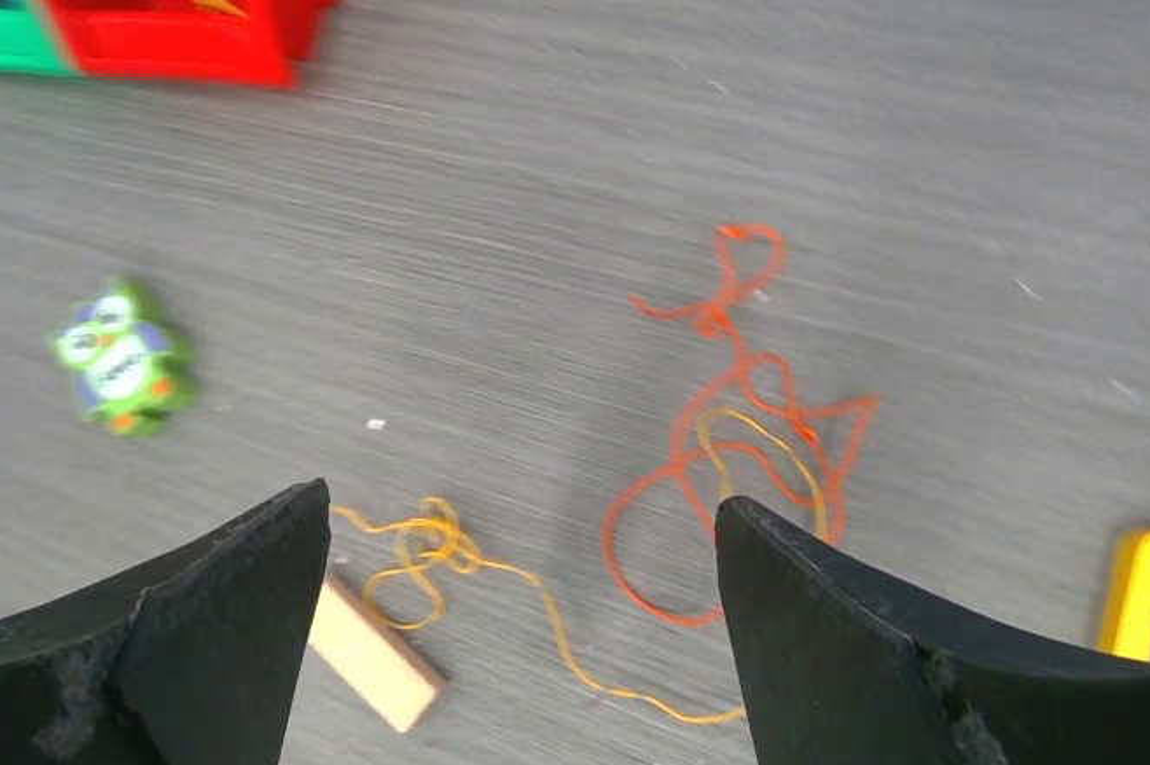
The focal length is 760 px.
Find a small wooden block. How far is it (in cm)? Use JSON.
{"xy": [367, 654], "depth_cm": 31.7}
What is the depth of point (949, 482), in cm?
27.9
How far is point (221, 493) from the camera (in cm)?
35.6
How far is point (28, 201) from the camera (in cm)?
39.9
